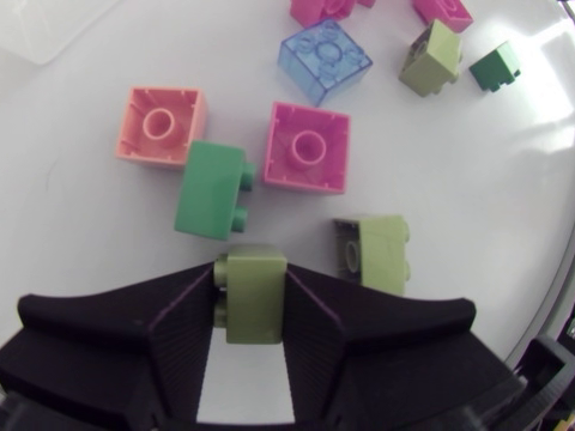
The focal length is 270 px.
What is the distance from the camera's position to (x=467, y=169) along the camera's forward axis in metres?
0.136

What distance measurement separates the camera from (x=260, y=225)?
0.120 metres

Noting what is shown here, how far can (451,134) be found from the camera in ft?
0.438

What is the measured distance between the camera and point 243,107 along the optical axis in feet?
0.387

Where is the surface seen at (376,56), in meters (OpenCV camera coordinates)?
(0.053, -0.086, 0.127)

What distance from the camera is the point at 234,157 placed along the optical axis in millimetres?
87

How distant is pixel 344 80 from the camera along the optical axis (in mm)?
106

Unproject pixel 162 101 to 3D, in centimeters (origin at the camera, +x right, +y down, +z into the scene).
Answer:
(-5.2, -4.8, 9.9)

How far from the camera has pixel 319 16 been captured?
107 mm

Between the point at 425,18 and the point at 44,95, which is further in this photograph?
the point at 425,18

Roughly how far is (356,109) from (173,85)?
0.092 meters

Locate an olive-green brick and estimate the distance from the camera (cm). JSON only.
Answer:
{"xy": [258, 317], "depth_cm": 8.8}

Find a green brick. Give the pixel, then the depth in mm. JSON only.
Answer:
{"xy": [213, 189], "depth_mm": 86}

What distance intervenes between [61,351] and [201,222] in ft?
0.198

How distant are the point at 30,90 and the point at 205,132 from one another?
0.423 feet

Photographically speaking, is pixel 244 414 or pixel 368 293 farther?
pixel 244 414

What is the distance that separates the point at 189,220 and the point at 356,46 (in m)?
0.105

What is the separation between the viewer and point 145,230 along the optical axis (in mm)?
113

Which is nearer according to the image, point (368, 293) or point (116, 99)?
point (368, 293)
